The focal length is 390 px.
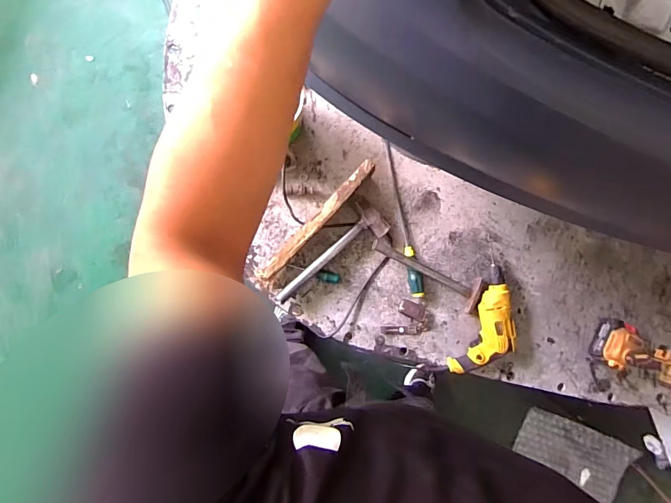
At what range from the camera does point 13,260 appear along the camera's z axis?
54.63 inches

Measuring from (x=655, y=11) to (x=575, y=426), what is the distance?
5.406ft

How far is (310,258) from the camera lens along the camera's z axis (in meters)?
0.966

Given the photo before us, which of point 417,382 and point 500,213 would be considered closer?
point 500,213

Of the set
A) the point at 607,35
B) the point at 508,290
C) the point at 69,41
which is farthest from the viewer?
the point at 69,41

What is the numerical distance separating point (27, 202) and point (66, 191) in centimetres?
13.0

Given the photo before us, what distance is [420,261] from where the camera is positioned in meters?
0.988

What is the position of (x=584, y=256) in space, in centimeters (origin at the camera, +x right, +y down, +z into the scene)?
(66.2, 1.3, 103.8)

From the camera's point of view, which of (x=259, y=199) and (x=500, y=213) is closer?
(x=259, y=199)

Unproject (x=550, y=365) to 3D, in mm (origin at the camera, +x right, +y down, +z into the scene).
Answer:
(564, 300, 1027)

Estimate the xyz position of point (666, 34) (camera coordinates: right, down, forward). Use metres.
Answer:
(0.316, -0.208, 0.374)

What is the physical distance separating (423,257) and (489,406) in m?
0.889

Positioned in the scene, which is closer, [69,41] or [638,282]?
[638,282]

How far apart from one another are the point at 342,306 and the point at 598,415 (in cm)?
121.7

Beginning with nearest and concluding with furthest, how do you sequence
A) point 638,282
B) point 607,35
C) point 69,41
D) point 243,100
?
point 243,100, point 607,35, point 638,282, point 69,41

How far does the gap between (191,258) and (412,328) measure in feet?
2.550

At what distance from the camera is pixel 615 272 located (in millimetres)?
1042

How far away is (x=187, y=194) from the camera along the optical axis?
279mm

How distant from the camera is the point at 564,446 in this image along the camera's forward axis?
5.141 ft

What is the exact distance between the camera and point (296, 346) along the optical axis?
4.099ft

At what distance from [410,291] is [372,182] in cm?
29.1

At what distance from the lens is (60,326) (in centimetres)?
160.1

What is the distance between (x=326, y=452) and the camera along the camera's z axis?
25.5 cm
